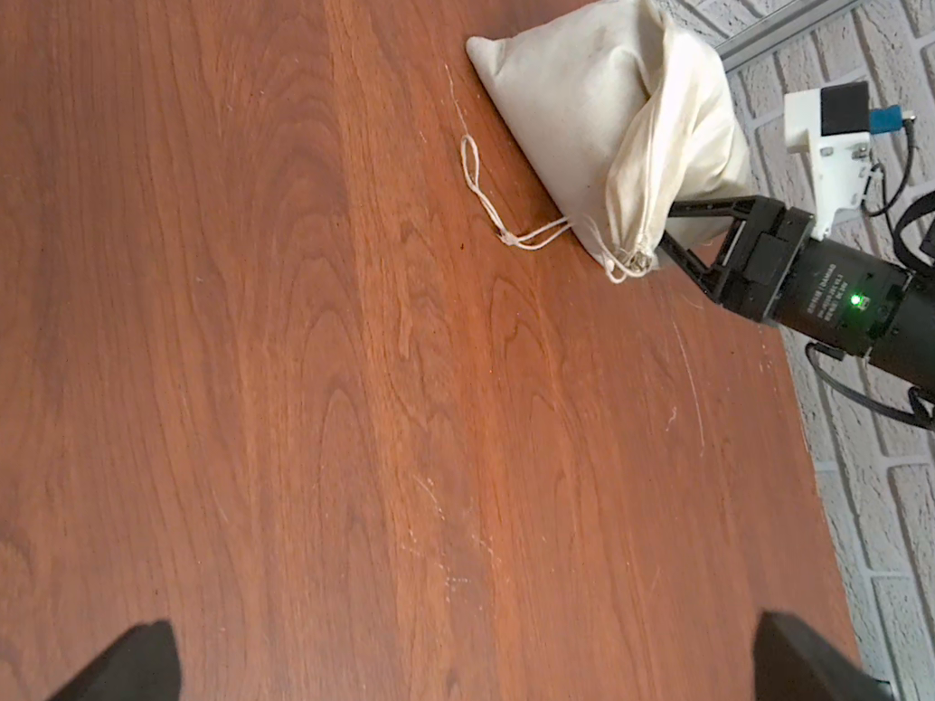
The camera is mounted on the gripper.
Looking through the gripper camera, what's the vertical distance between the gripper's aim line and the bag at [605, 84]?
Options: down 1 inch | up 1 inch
up 1 inch
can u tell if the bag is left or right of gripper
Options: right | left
right
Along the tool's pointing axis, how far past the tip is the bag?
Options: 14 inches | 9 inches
14 inches
